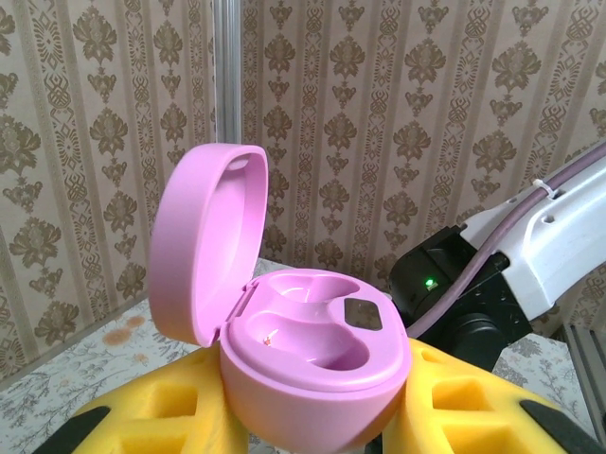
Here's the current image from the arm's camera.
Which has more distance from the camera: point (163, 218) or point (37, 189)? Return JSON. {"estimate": "point (37, 189)"}
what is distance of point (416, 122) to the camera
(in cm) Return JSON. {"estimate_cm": 66.8}
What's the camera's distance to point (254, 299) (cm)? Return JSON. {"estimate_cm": 8.8}
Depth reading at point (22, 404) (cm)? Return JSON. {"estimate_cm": 45.3}
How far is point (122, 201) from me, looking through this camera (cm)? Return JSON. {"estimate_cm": 62.8}
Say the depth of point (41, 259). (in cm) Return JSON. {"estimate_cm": 52.2}
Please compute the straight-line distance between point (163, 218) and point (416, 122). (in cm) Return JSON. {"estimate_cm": 66.6}
